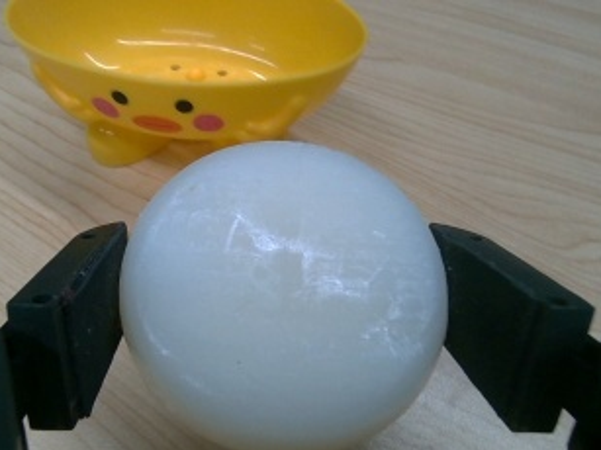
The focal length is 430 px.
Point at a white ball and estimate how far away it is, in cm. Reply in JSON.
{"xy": [282, 282], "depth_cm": 7.6}
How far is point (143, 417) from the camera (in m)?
0.128
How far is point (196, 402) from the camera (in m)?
0.073
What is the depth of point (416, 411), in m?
0.129
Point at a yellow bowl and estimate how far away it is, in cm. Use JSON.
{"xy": [202, 90], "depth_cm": 12.6}
